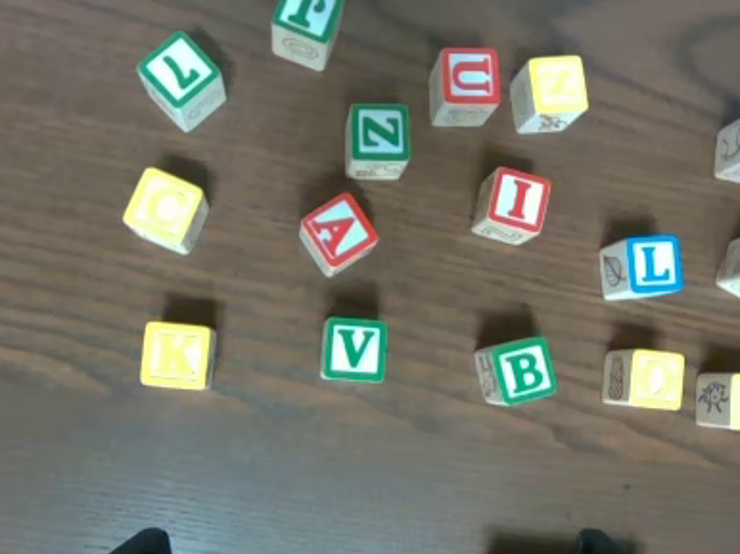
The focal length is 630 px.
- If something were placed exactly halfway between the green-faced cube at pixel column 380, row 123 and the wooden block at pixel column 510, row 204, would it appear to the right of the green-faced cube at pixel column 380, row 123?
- yes
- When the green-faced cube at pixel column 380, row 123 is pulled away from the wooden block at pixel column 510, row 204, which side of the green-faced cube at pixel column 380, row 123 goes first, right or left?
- left
